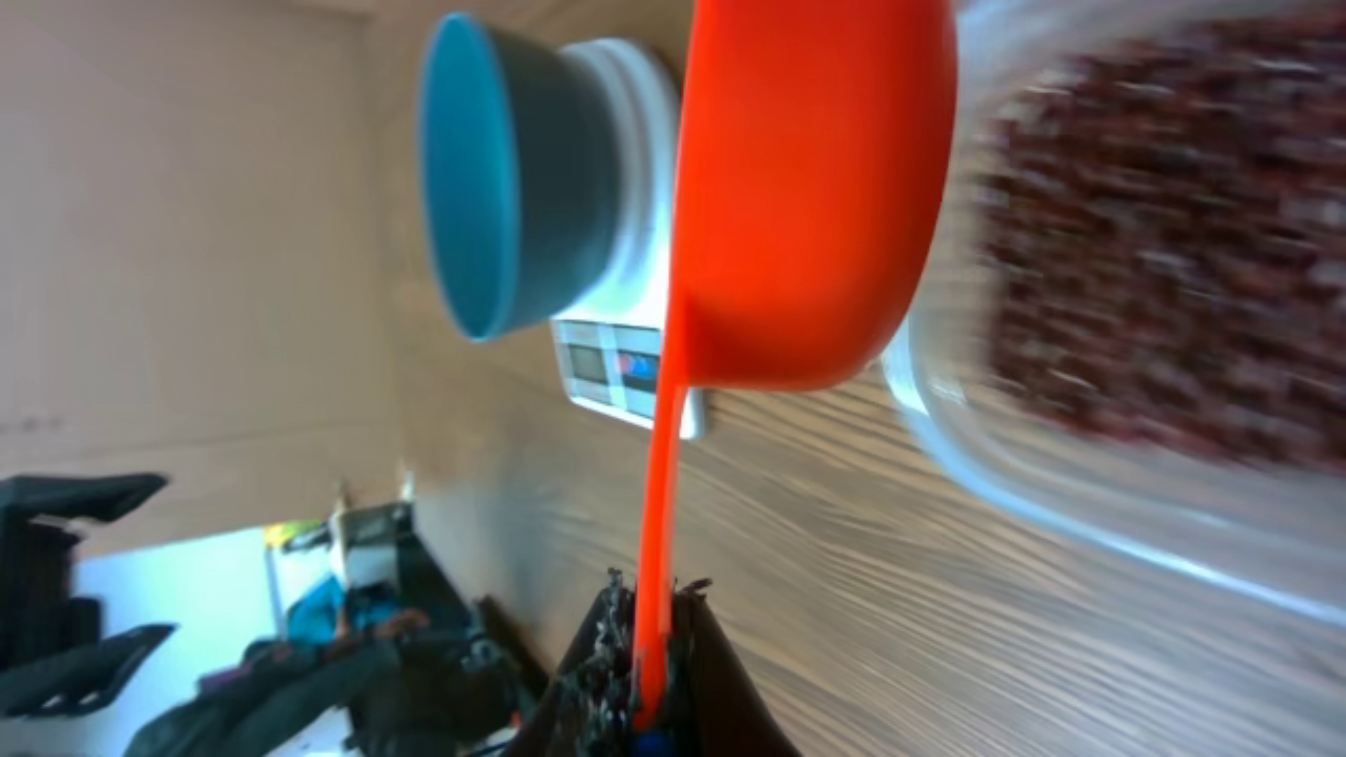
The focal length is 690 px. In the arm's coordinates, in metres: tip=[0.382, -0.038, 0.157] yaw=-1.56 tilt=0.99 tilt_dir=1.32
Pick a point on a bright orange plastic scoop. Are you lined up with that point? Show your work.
Bright orange plastic scoop: pixel (821, 97)
Where the gripper would land if lowered vertically: (1083, 468)
Offset right in the image: about 0.005 m, ignoring height (the point only appears left of the landing spot because of the viewpoint)
Offset up in the image: about 0.070 m
Image right, in the arm's axes = (cos(yaw), sin(yaw)) = (cos(-1.56), sin(-1.56)) = (0.011, -1.000)
Image up, in the arm's axes = (-sin(yaw), cos(yaw)) = (1.000, 0.011)
Move = offset right * image right + offset up * image up = 0.005 * (0.011, -1.000) + 0.070 * (1.000, 0.011) = (0.070, -0.004) m
New position = tip + move = (0.382, -0.038) + (0.070, -0.004) = (0.452, -0.042) m
Distance to move = sqrt(0.070^2 + (-0.004)^2) = 0.070 m
Lined up (within 0.02 m)? 0.070 >= 0.02, so no
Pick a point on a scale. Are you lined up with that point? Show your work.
Scale: pixel (610, 326)
Where the gripper would land if lowered vertically: (1083, 468)
Offset right in the image: about -0.290 m
Offset up in the image: about -0.005 m, ignoring height (the point only appears above the landing spot because of the viewpoint)
Image right, in the arm's axes = (cos(yaw), sin(yaw)) = (cos(-1.56), sin(-1.56)) = (0.011, -1.000)
Image up, in the arm's axes = (-sin(yaw), cos(yaw)) = (1.000, 0.011)
Move = offset right * image right + offset up * image up = -0.290 * (0.011, -1.000) + (-0.005) * (1.000, 0.011) = (-0.008, 0.290) m
New position = tip + move = (0.382, -0.038) + (-0.008, 0.290) = (0.374, 0.252) m
Distance to move = sqrt((-0.008)^2 + 0.290^2) = 0.290 m
Lined up (within 0.02 m)? 0.290 >= 0.02, so no
